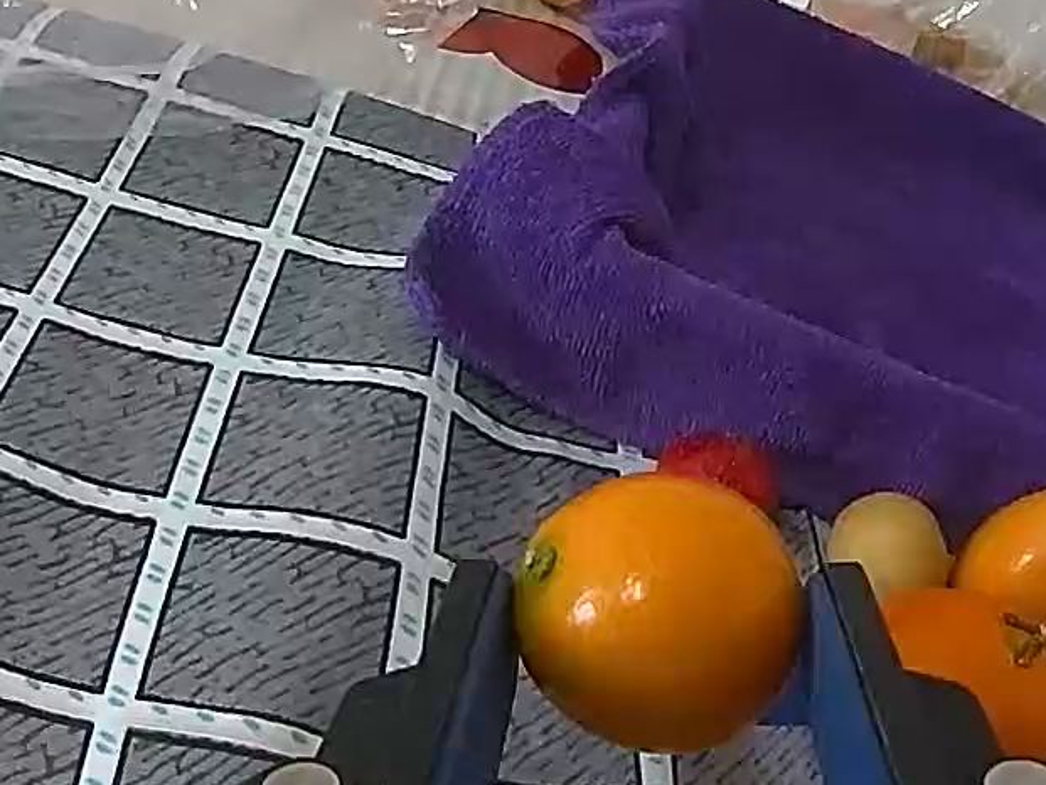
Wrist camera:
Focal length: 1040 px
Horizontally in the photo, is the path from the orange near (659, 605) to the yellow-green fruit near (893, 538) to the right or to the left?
right
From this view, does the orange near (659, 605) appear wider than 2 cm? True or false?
true
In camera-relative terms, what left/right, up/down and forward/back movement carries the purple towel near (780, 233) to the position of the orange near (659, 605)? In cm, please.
3.5 left, 5.6 down, 19.0 back
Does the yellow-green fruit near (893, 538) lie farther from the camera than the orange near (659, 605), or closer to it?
farther
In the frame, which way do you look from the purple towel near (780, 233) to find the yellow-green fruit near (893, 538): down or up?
down
